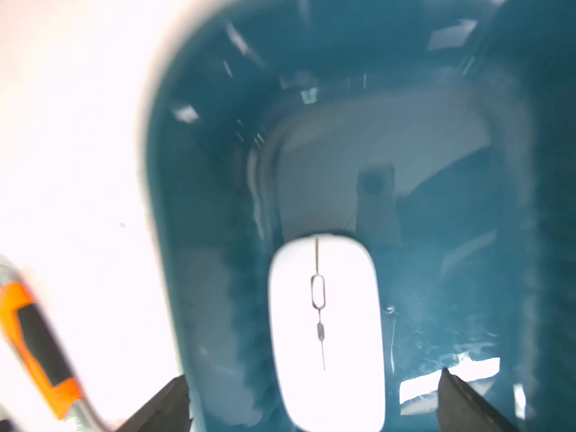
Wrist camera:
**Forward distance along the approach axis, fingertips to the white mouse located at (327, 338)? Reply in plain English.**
The along-axis distance from the fingertips to the white mouse located at (327, 338) works out to 0.040 m.

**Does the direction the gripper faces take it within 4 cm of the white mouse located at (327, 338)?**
Yes.

